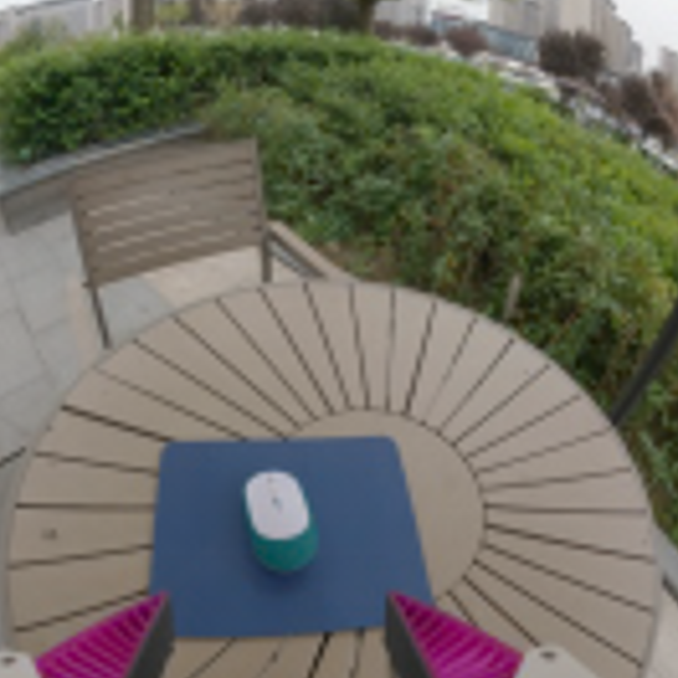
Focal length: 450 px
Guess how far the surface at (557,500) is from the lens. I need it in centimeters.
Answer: 46.8
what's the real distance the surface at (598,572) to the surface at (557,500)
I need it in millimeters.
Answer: 104
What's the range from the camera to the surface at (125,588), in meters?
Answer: 0.322
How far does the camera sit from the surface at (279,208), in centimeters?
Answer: 237.0
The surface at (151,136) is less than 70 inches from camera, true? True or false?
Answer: False.
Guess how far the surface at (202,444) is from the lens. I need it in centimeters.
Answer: 45.7
